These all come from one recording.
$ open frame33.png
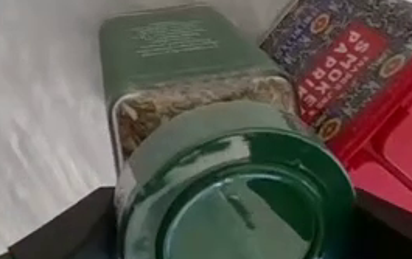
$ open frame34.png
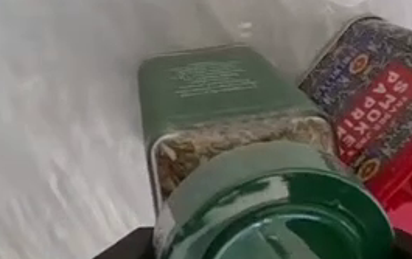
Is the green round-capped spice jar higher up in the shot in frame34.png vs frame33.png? No
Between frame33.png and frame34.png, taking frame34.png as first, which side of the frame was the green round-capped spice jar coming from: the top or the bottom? The bottom
